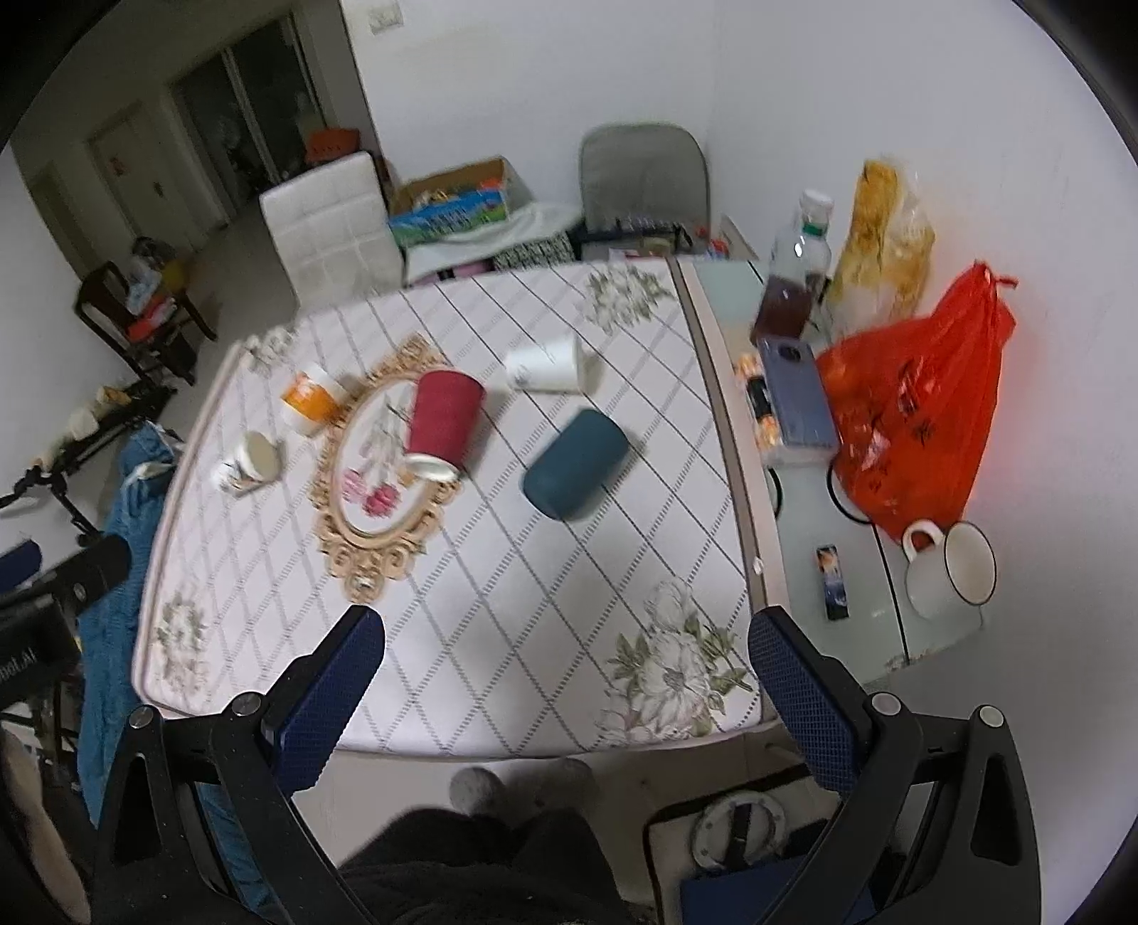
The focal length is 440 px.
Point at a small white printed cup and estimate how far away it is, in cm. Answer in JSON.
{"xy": [245, 463], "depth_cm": 46.9}
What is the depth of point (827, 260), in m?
0.43
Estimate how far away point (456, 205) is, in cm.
101.8
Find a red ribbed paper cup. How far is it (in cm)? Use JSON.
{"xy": [443, 424], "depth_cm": 45.9}
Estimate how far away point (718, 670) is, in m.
0.38
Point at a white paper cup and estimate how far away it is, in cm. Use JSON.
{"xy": [546, 365], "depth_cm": 50.0}
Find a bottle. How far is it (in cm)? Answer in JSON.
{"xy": [793, 285], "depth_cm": 47.2}
